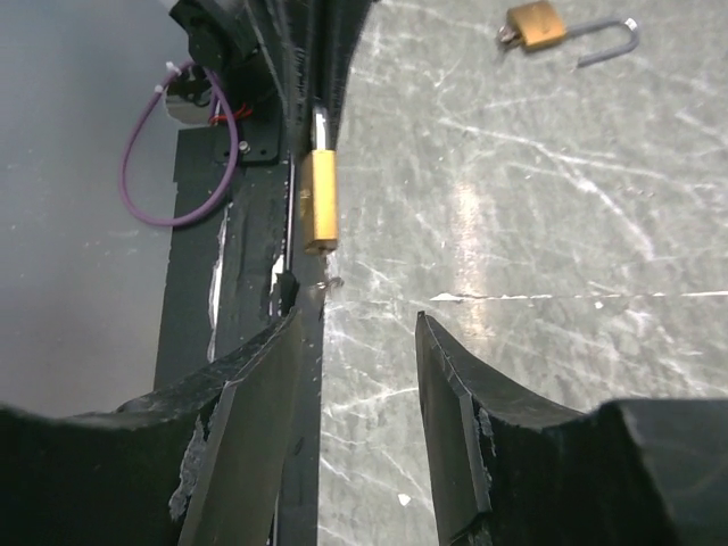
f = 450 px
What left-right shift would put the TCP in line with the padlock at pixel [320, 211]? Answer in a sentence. The left/right gap between the gripper fingers and the padlock at pixel [320, 211] measures 1.2 centimetres to the left.
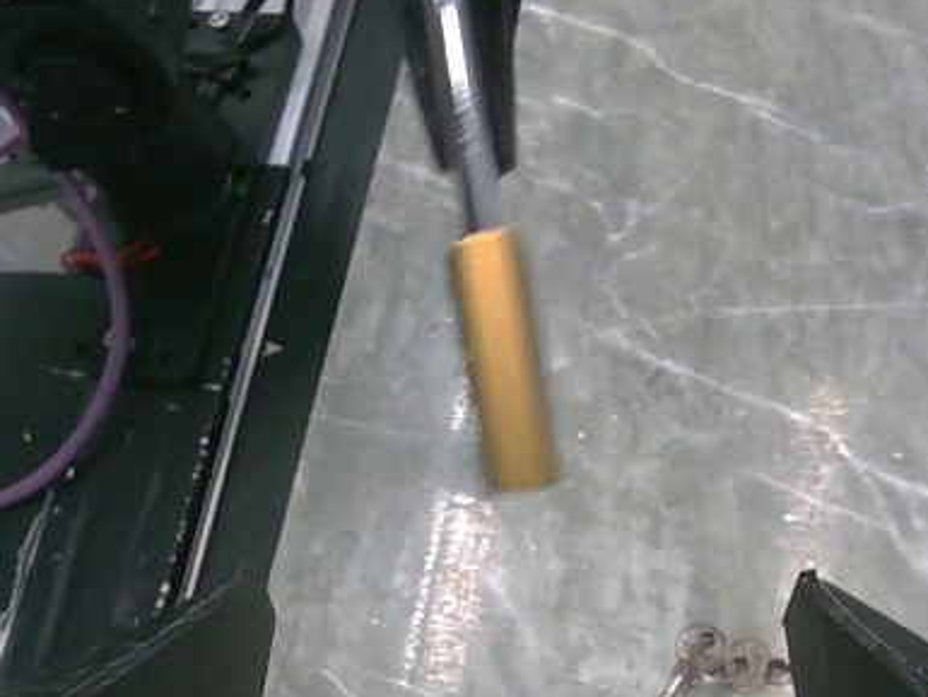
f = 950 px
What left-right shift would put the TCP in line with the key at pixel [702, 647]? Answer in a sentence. The left/right gap between the gripper fingers and the key at pixel [702, 647] measures 5.9 centimetres to the right.
